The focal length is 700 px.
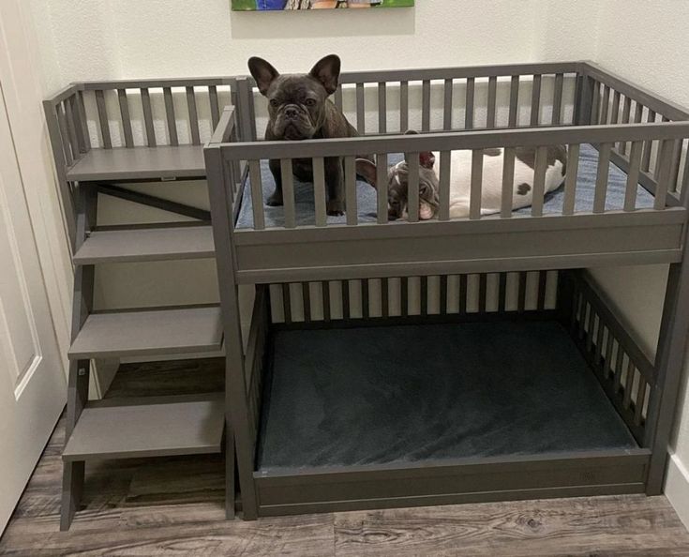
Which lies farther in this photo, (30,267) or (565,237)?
(30,267)

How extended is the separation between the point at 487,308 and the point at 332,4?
1248mm

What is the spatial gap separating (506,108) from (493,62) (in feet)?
0.55

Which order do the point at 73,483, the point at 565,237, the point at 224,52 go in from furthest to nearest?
1. the point at 224,52
2. the point at 73,483
3. the point at 565,237

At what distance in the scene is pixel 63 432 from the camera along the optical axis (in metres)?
2.31

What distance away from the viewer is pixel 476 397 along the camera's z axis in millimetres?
2256

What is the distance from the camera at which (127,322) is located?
2107 millimetres

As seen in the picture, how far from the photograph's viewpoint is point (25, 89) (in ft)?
6.59

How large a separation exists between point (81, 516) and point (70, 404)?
0.31 m

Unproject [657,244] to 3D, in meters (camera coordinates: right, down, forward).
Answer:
(0.74, -0.08, 1.64)

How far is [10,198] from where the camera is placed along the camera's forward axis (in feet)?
6.57

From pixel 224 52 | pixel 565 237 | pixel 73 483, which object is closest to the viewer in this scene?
pixel 565 237

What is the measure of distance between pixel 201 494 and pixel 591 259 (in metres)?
1.27

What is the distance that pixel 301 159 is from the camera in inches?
76.9

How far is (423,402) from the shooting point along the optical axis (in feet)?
7.34

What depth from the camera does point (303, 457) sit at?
6.54ft

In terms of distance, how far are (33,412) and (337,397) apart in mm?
943

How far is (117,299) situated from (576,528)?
1724 millimetres

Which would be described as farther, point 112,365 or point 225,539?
point 112,365

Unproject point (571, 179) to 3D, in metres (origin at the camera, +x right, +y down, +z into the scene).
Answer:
(0.52, -0.23, 1.59)

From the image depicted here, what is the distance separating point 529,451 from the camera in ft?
6.48

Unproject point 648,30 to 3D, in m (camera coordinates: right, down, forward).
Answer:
(0.85, -0.69, 1.95)
